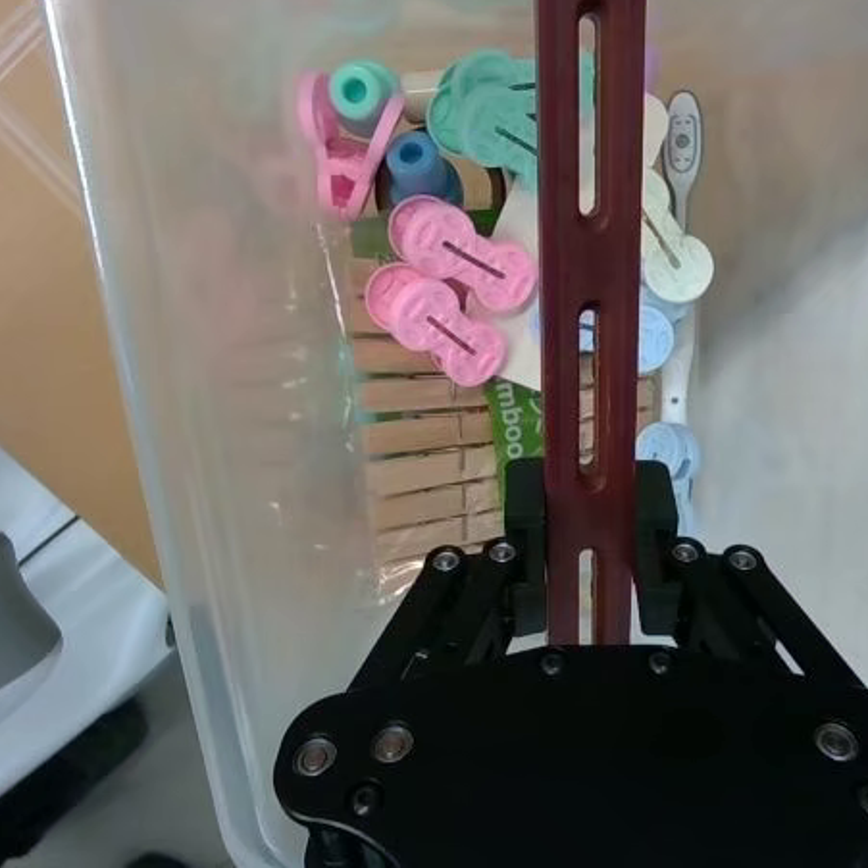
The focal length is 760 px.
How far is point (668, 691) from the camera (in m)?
0.116
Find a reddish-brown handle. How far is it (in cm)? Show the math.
Pixel: (587, 251)
Opposite edges: (543, 294), (638, 294)
Span in pixels = 638 − 543 = 95 px
Physical span ≈ 1.9 cm
Distance = focal length × physical span ÷ span in pixels = 760 × 1.9 ÷ 95 = 15.2 cm
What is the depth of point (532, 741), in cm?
10.9
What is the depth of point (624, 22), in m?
0.139
